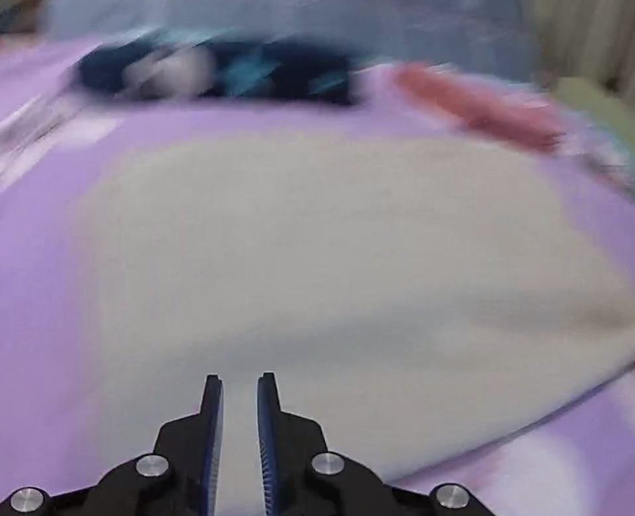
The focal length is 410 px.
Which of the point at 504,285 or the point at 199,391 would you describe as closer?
the point at 199,391

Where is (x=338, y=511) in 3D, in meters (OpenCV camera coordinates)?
(0.006, 0.045, 0.063)

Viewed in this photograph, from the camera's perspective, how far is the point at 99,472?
14.4 centimetres

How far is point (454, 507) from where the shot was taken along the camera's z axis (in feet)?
0.202

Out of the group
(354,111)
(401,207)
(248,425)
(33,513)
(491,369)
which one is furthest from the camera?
(354,111)

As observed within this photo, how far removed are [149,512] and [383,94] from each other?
0.664m

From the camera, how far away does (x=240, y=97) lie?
453mm

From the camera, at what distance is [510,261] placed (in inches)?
12.27

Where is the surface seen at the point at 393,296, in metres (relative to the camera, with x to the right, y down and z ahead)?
(0.048, 0.024, 0.252)

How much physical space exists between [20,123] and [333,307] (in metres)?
0.459

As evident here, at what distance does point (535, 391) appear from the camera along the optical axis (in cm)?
22.3

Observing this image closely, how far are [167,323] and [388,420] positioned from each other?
126 millimetres

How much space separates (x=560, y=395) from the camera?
22.6 centimetres

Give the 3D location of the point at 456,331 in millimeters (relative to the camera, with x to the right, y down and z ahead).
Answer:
(88, 44, 243)

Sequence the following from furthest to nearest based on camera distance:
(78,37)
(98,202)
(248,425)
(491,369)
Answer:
(78,37) → (98,202) → (491,369) → (248,425)

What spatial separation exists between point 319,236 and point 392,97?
437 mm

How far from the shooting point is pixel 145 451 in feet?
0.510

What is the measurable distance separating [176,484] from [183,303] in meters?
0.158

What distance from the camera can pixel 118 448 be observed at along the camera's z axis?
15.4 cm

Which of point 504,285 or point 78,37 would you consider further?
point 78,37

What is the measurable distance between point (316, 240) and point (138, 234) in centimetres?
12.0

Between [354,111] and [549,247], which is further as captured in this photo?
[354,111]

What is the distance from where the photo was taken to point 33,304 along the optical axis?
0.201 m
